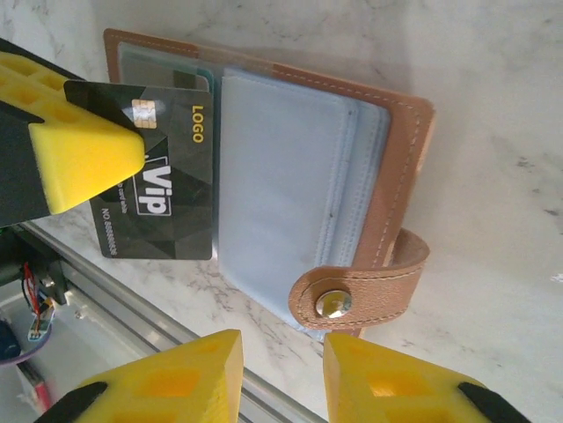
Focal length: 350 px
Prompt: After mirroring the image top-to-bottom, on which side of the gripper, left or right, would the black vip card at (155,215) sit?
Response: Left.

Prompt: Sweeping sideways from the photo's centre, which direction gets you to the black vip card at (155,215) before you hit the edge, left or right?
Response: Left.

